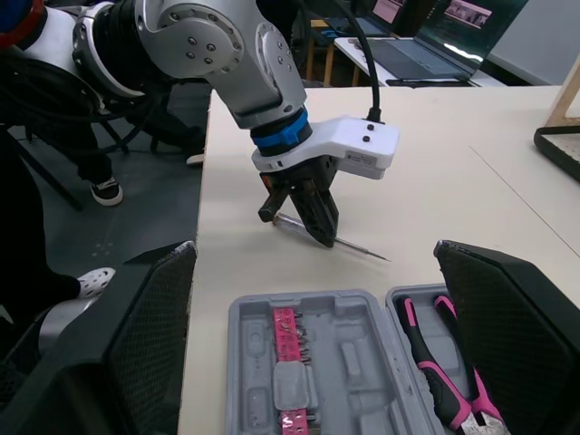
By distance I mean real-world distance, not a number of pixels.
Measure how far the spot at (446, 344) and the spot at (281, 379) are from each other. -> It comes to 13.1 centimeters.
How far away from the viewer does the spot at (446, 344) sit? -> Maybe 27.0 centimeters.
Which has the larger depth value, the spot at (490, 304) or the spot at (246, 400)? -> Farther: the spot at (246, 400)
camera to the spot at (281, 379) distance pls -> Maybe 23.2 centimeters.
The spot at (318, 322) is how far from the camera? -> The camera is 28.2 centimeters from the spot at (318, 322).
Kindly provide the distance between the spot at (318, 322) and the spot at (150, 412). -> They're about 22.3 centimeters apart.
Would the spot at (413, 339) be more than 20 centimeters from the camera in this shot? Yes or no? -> Yes.
